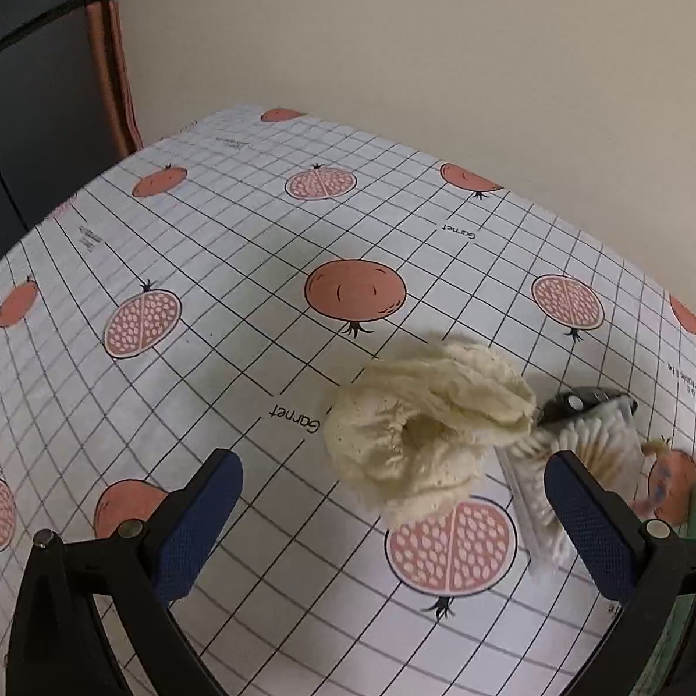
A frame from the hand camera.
I need the width of the cream scrunchie at x=427, y=434.
a: 17 cm
b: 6 cm
c: 8 cm
d: 12 cm
c

Is the bench at x=218, y=254 nearer the camera than the cream scrunchie at x=427, y=434, or is it the reverse?
a: the cream scrunchie
b: the bench
a

Between the cream scrunchie at x=427, y=434 and the bench at x=218, y=254, how far is it?
a: 12 cm
b: 22 cm
c: 42 cm
b

How far does the fluffy hair clip at x=456, y=392 lie from the point of view of this shot?
a: 11 cm
b: 17 cm
c: 7 cm
d: 5 cm
b

